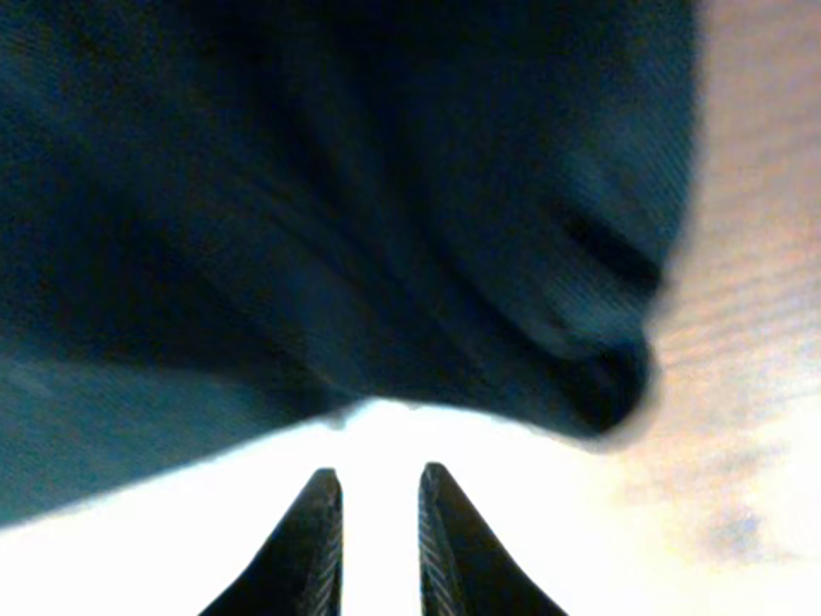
- the navy garment seen at [216, 216] L/R of the fingertips: left
- jaw tips to the navy garment seen at [216, 216] forward along the gripper's axis (mm): 10
- required vertical gripper shift to the navy garment seen at [216, 216], wrist frame (mm; positive means up): 48
